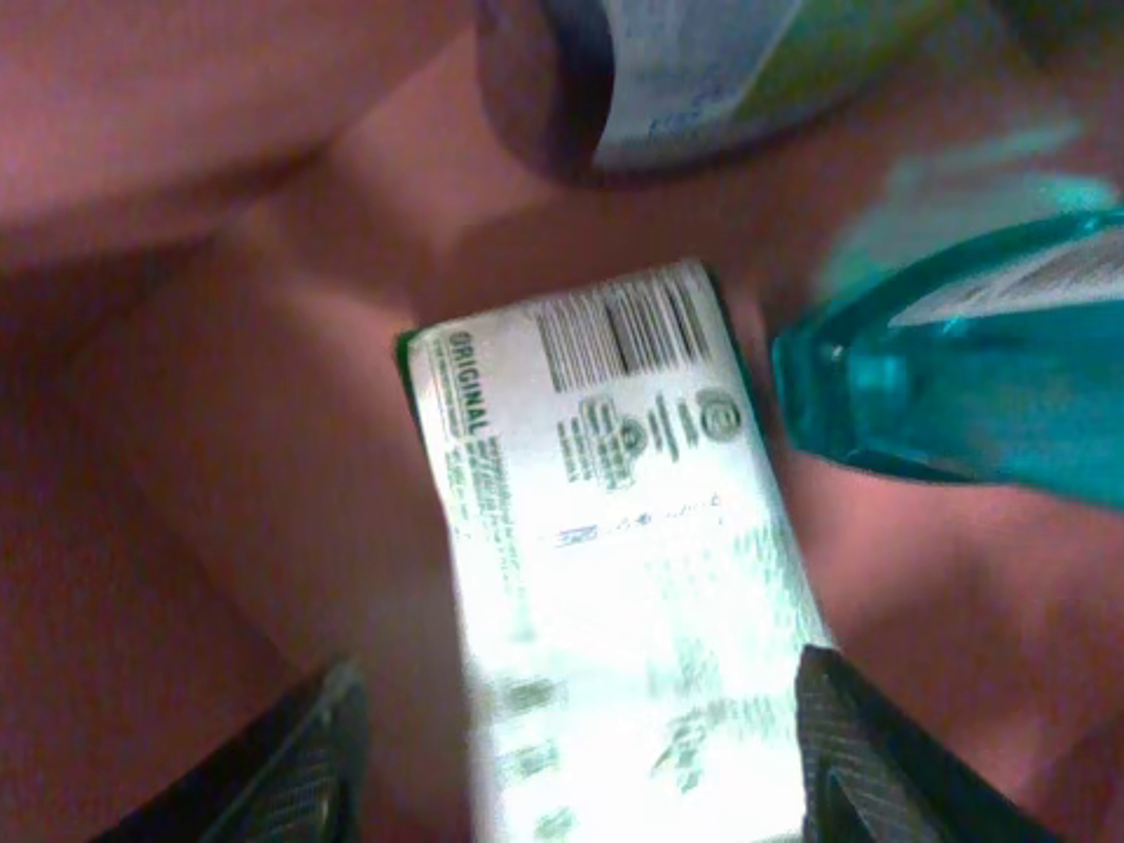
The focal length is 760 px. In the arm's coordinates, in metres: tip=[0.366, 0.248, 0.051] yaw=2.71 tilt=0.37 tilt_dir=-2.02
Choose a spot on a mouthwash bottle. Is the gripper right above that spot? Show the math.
Mouthwash bottle: at (1075, 361)
Going straight down, the gripper lands at: (560, 614)
Error right in the image ~ 0.044 m
Error up in the image ~ 0.042 m
Image right, in the arm's axes = (cos(yaw), sin(yaw)) = (cos(2.71), sin(2.71)) = (-0.908, 0.418)
Image up, in the arm's axes = (-sin(yaw), cos(yaw)) = (-0.418, -0.908)
Move = error right * image right + error up * image up = 0.044 * (-0.908, 0.418) + 0.042 * (-0.418, -0.908) = (-0.058, -0.020) m
Goal = tip + move = (0.366, 0.248) + (-0.058, -0.020) = (0.308, 0.228) m
Distance to move = sqrt((-0.058)**2 + (-0.020)**2) = 0.061 m
Lined up (within 0.02 m)? 0.061 >= 0.02, so no
